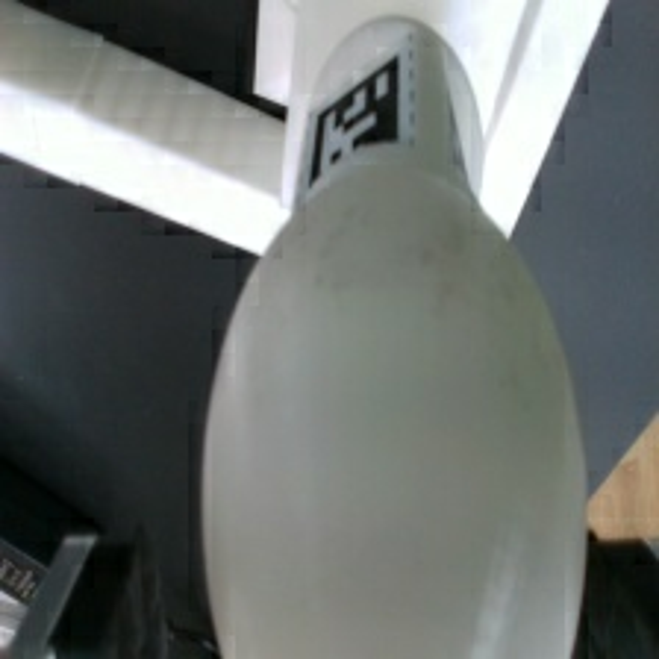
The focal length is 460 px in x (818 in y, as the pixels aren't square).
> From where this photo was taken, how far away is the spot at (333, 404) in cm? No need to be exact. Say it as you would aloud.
Six centimetres
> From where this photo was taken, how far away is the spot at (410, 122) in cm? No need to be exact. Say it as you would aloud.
Nine centimetres
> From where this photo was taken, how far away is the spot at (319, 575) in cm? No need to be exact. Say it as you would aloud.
Five centimetres
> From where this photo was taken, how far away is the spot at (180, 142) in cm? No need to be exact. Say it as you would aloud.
Eighteen centimetres
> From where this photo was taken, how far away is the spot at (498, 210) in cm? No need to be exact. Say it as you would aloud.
Eighteen centimetres
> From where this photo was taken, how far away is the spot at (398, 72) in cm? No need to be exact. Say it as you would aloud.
Ten centimetres
